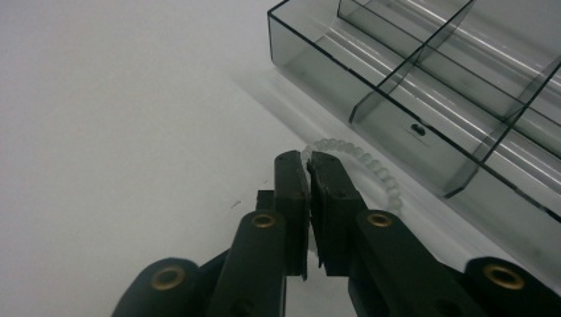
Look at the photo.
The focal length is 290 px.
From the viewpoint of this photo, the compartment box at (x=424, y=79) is 174 millimetres away.
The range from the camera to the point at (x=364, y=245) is 66 millimetres.
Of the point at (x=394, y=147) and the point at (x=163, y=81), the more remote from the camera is the point at (x=163, y=81).
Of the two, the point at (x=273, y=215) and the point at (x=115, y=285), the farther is the point at (x=115, y=285).
